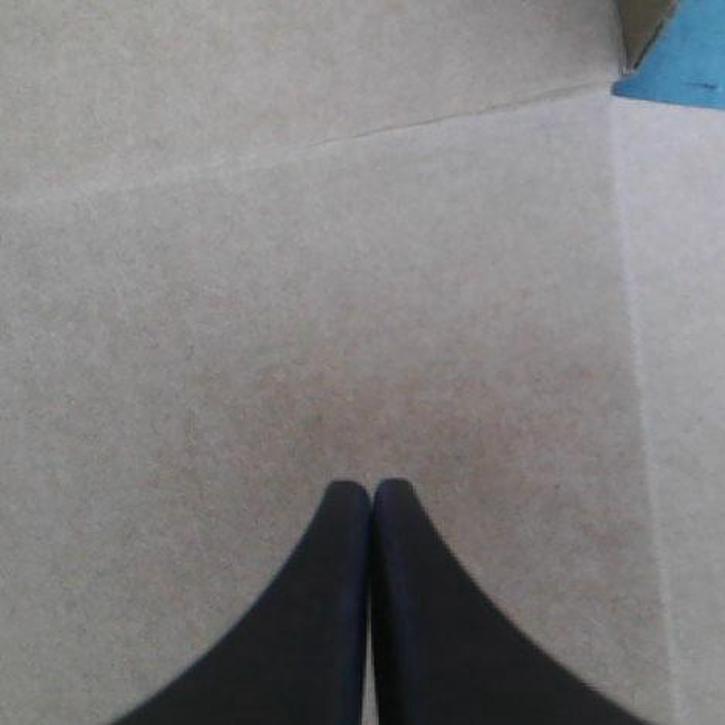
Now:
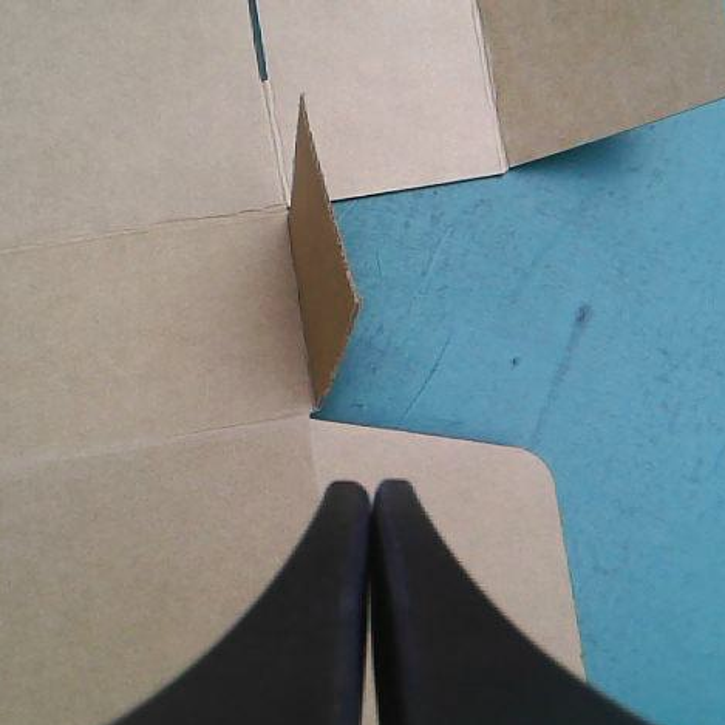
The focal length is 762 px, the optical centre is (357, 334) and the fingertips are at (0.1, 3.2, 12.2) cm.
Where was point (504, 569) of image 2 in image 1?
out of view
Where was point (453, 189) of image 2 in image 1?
out of view
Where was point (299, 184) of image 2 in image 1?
out of view
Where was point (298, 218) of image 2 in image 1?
out of view
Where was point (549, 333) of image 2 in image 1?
out of view
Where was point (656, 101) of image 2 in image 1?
out of view
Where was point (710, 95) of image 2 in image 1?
out of view
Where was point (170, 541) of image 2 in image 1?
[324, 346]
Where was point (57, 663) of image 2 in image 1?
[155, 531]
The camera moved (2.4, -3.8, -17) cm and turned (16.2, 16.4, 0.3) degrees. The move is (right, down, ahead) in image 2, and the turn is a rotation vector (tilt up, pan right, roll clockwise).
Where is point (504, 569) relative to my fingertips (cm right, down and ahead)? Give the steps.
Same point in image 1: out of view, so can't triangulate
Depth by eye ≈ 33.3 cm
Right of the camera = (x − centre x) × depth ÷ focal length = (504 − 357) × 33.3 ÷ 762 = 6.4 cm
Down from the camera = (y − centre y) × depth ÷ focal length = (569 − 334) × 33.3 ÷ 762 = 10.3 cm
From the fingertips = (right, down, depth) − fingertips = (6.4, 10.3, 33.3) − (0.1, 3.2, 12.2) = (6.3, 7.1, 21.1) cm
If I closed now, would that point be between the fingertips? no
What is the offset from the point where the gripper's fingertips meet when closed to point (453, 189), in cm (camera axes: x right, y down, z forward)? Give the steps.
Same point in image 1: out of view, so can't triangulate
Depth by eye ≈ 35.6 cm
Right of the camera = (x − centre x) × depth ÷ focal length = (453 − 357) × 35.6 ÷ 762 = 4.5 cm
Down from the camera = (y − centre y) × depth ÷ focal length = (189 − 334) × 35.6 ÷ 762 = -6.8 cm
From the fingertips = (right, down, depth) − fingertips = (4.5, -6.8, 35.6) − (0.1, 3.2, 12.2) = (4.4, -10.0, 23.4) cm
If I closed now, would that point be between the fingertips? no
